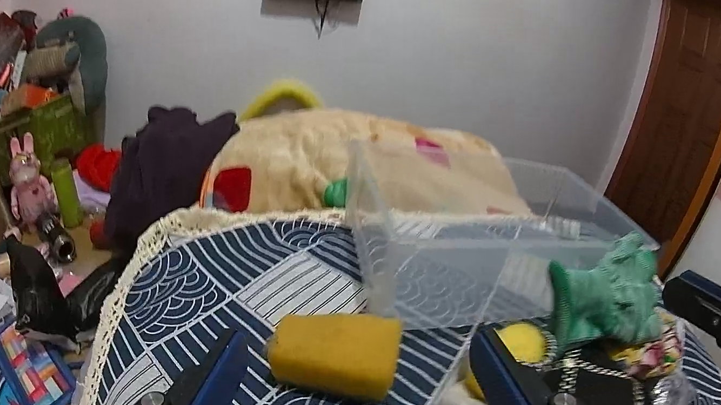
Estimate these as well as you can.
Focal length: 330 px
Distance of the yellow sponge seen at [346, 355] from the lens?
Looks like 6.1 in.
